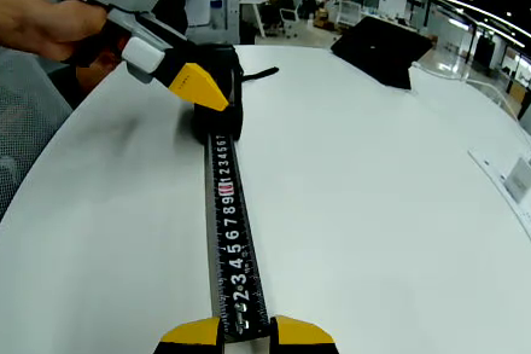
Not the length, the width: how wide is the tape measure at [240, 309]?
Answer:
2.5cm
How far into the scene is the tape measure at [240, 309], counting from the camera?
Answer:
11.3cm
